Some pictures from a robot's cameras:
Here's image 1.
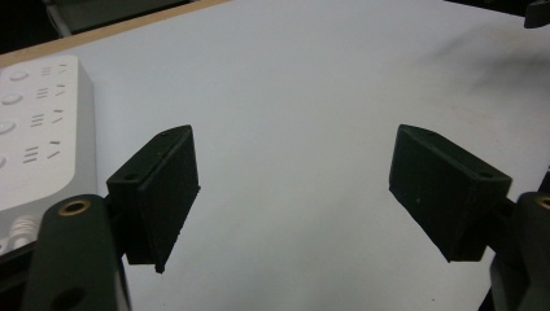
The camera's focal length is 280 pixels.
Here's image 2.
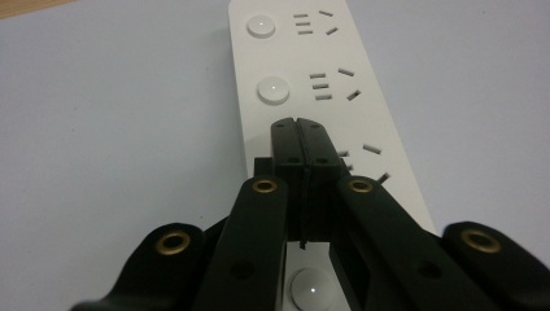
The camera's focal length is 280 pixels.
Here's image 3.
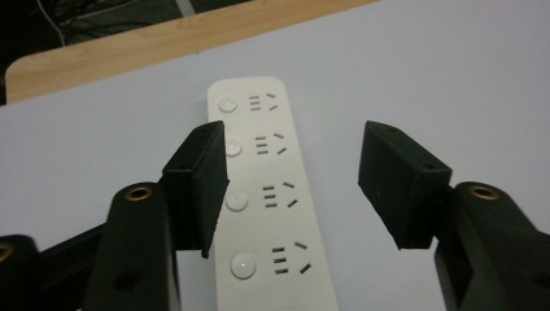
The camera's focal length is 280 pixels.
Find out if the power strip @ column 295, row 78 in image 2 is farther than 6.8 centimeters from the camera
Yes
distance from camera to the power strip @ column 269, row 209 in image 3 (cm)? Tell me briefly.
Close to 18.6 centimeters.
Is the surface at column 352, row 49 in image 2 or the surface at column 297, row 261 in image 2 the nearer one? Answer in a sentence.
The closer one is the surface at column 297, row 261 in image 2.
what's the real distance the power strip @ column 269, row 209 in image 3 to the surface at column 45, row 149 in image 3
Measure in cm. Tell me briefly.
Best guess: 20.4 centimeters.
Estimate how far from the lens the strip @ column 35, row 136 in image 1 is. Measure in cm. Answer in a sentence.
It's about 20.6 centimeters away.
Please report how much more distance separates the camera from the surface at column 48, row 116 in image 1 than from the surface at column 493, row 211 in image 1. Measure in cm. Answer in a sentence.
I'd say 15.0 centimeters.
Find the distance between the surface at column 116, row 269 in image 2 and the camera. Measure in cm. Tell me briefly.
12.3 centimeters.
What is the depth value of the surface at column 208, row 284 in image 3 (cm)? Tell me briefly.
18.7 centimeters from the camera.
